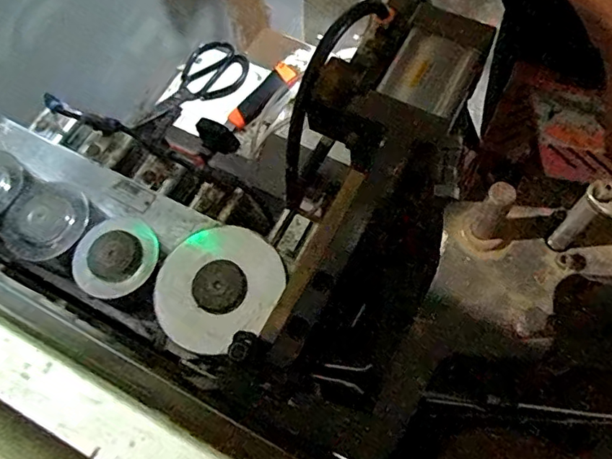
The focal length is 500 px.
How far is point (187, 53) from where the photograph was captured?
2.661 feet

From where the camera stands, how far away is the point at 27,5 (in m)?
0.553

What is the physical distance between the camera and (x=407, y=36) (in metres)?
0.447

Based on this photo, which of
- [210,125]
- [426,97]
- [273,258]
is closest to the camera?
[273,258]

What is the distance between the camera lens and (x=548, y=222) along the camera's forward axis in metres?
0.324

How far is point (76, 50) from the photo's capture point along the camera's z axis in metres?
0.642

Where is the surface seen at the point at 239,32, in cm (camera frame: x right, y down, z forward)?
(-11.9, -36.0, 91.5)

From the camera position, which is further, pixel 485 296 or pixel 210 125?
pixel 210 125

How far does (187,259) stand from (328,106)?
0.177 metres

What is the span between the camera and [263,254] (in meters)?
0.380

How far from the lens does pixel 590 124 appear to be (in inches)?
20.07

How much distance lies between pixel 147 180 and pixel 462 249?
0.330m

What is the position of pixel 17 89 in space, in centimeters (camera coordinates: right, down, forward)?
(-33.1, -16.2, 59.8)

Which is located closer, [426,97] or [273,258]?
[273,258]

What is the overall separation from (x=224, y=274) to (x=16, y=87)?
15.74 inches

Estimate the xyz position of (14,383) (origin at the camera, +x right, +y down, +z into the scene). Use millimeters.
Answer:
(-106, 56, 193)

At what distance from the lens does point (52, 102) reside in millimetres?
530

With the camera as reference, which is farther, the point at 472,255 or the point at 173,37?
the point at 173,37

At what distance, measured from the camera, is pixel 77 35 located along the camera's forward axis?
0.633m

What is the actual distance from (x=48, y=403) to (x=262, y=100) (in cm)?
62.8

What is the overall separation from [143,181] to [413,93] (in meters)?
0.279

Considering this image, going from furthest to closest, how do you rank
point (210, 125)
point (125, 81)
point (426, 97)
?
point (125, 81), point (210, 125), point (426, 97)

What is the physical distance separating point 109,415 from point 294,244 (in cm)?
30.4
